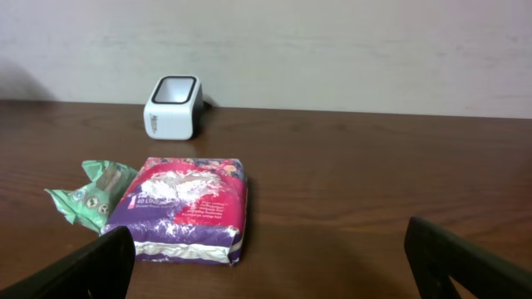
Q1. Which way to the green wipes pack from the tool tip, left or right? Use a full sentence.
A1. Relative to the end effector, the green wipes pack falls on the left.

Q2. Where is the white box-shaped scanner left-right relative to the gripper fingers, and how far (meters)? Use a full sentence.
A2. The horizontal offset in the image from the tool tip to the white box-shaped scanner is 0.157 m left.

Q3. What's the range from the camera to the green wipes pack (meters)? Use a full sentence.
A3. The green wipes pack has a depth from the camera of 0.289 m.

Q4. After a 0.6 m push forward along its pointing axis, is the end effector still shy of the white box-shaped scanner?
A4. no

